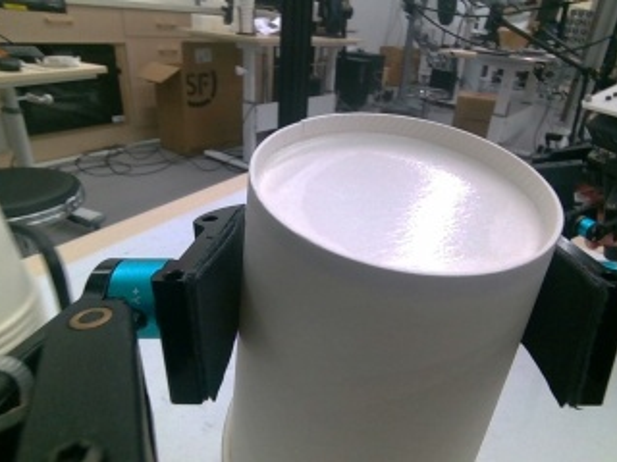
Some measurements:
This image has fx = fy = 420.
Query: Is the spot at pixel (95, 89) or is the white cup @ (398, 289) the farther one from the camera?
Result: The spot at pixel (95, 89).
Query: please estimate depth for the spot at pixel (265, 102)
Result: 2.51m.
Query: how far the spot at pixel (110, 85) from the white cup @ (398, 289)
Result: 2.93m.
